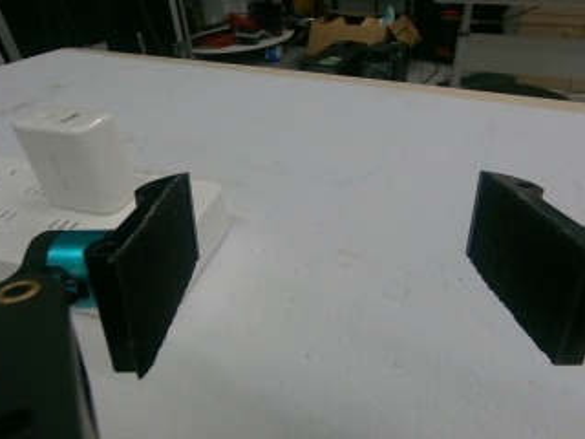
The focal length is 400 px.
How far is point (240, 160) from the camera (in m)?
0.318
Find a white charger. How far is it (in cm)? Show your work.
Location: (68, 138)
Edges: (55, 108), (103, 212)
Size in the image = sqrt((103 - 55)^2 + (212 - 108)^2) = 115 px
Actual size: about 5.8 cm
Distance = focal length * actual size / size in the image = 400 * 5.8 / 115 = 20.2 cm
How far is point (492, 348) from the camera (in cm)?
17.3
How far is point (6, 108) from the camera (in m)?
0.436
